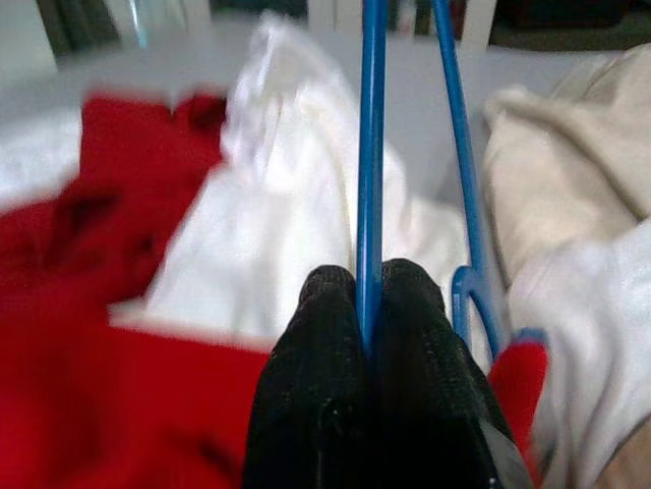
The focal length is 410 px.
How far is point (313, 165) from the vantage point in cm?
31.0

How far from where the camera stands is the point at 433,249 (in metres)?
0.261

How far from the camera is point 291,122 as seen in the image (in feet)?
1.111

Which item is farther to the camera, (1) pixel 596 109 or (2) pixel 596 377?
(1) pixel 596 109

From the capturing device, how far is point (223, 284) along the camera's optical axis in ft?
0.753

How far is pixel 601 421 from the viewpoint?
0.147m

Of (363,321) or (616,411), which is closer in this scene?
(363,321)

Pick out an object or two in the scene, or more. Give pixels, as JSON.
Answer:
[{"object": "blue hanger", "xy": [371, 133]}]

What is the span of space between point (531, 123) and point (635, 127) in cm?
7.1

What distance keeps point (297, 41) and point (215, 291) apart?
0.856 ft

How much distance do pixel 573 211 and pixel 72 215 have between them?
0.311m

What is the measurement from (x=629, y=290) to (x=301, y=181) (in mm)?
200

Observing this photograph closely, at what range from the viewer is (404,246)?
0.261 metres

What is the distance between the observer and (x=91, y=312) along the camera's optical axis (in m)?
0.208

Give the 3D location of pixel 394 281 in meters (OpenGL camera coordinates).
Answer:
(0.014, -0.009, -0.085)

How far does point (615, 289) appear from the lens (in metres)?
0.181

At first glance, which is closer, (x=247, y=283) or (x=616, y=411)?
(x=616, y=411)

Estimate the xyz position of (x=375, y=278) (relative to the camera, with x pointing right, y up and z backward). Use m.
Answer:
(0.010, -0.008, -0.084)
